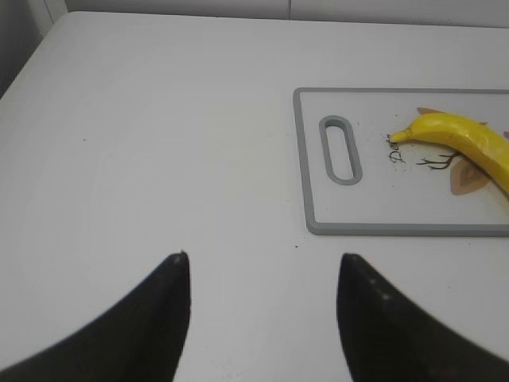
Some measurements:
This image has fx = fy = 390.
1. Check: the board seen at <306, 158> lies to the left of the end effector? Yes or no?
No.
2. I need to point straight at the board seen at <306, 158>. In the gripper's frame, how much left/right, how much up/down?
0.053 m to the right, then 0.062 m down.
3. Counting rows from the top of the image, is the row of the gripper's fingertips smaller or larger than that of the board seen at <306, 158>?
Larger.
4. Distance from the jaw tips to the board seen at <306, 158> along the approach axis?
0.329 m.
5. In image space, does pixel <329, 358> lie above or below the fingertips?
Below.
